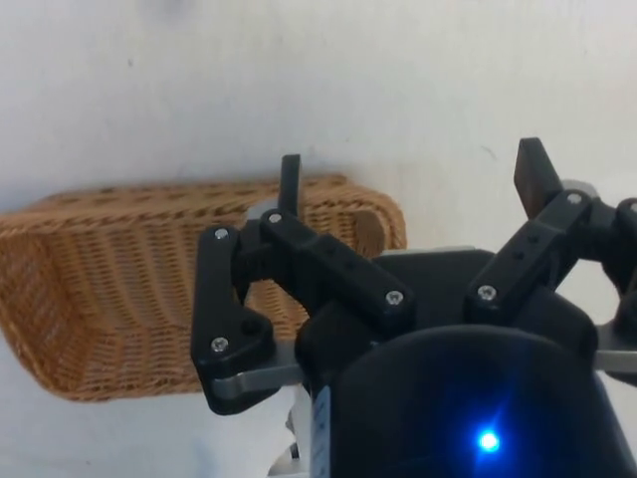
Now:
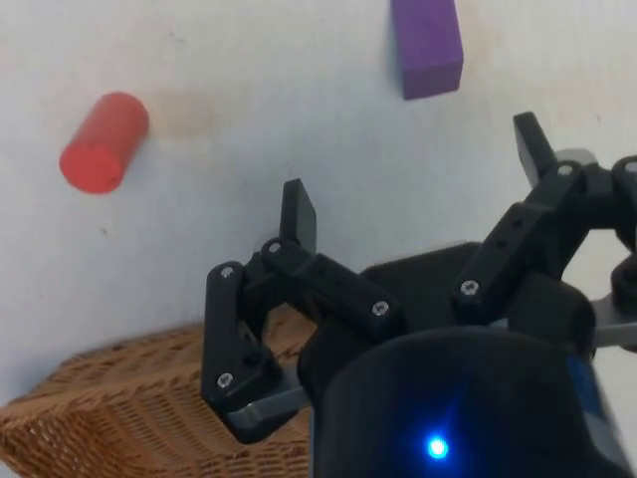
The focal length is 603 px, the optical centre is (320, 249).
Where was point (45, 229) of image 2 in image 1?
[71, 47]
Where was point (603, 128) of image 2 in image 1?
[584, 61]
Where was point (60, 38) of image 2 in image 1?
out of view
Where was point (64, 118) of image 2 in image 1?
out of view
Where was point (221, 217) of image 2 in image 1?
[246, 73]
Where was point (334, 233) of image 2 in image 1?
[343, 112]
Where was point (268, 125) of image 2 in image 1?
out of view
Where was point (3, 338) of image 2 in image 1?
out of view
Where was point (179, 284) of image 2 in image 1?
[185, 135]
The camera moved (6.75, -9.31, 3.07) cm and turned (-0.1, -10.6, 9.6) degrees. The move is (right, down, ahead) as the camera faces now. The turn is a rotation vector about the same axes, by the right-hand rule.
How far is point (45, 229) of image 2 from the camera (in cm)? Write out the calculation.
Same point in image 1: (71, 47)
Lens distortion: small
Without the rotation = (71, 47) rotated by (0.1, 10.6, -9.6) degrees = (165, 91)
Shift in y = 91 - 229 = -138 px
Pixels from centre = 91 - 249 = -158 px
Depth = (focal length * move down - pixels from centre * move ahead) / shift = (603 * (-9.31) - (-158) * 3.07) / (-138) = (-5613.93 - (-485.06)) / (-138) = -5128.87 / (-138) = 37.2 cm
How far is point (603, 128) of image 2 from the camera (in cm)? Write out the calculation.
Same point in image 1: (584, 61)
Lens distortion: small
Without the rotation = (584, 61) rotated by (0.1, 10.6, -9.6) degrees = (689, -15)
Shift in y = -15 - 128 = -143 px
Pixels from centre = -15 - 249 = -264 px
Depth = (focal length * move down - pixels from centre * move ahead) / shift = (603 * (-9.31) - (-264) * 3.07) / (-143) = (-5613.93 - (-810.48)) / (-143) = -4803.45 / (-143) = 33.6 cm
